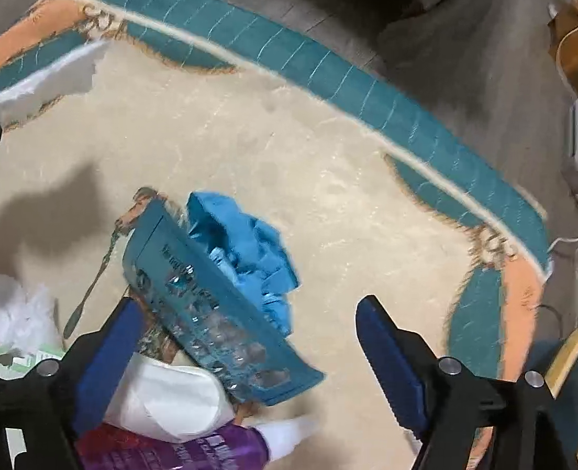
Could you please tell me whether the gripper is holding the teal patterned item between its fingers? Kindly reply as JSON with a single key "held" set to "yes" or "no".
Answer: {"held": "no"}
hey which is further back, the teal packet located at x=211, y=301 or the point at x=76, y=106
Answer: The point at x=76, y=106.
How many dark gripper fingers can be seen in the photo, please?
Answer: Two dark gripper fingers can be seen.
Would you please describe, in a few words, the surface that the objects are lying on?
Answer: A beige surface with a teal and orange border
